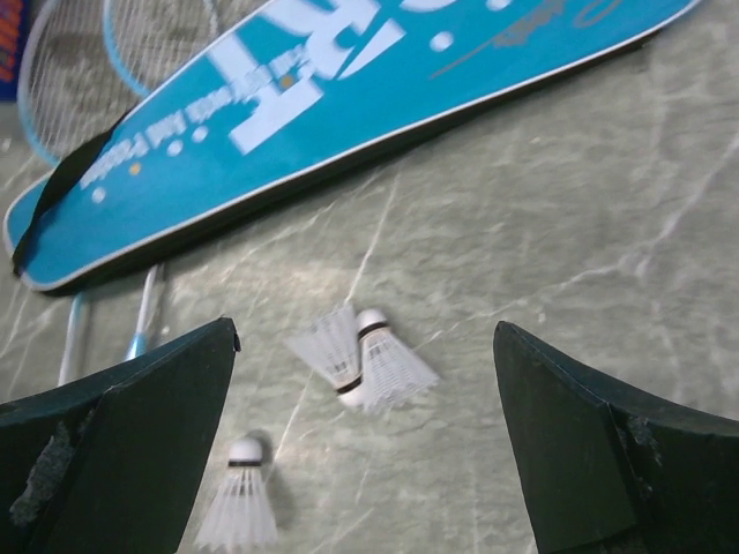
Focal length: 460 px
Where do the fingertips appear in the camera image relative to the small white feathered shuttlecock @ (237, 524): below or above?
Above
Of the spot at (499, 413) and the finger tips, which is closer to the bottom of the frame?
The spot at (499, 413)
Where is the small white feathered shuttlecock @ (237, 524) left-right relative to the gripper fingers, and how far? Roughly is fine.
Left: 10 cm
